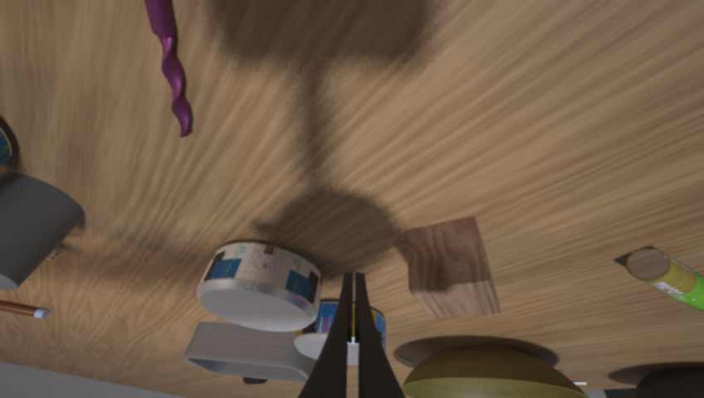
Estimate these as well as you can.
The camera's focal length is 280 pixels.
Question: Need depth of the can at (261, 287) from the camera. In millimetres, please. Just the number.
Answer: 171

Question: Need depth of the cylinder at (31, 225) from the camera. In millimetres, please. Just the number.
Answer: 159

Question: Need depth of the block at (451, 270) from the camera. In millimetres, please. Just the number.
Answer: 138

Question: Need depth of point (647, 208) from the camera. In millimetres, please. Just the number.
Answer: 136

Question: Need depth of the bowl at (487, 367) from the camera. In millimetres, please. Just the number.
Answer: 253

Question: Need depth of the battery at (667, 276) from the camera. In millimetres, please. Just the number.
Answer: 146

